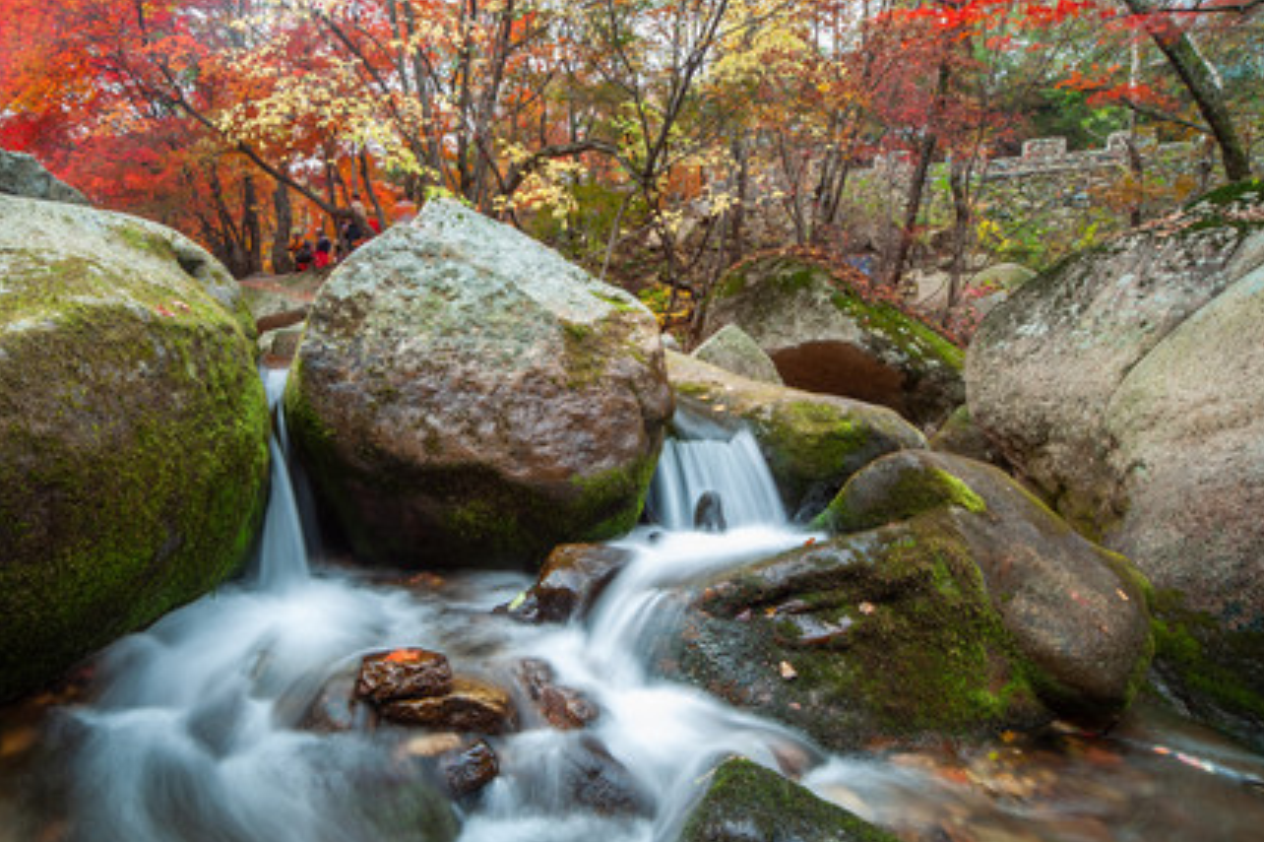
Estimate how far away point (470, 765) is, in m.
2.93
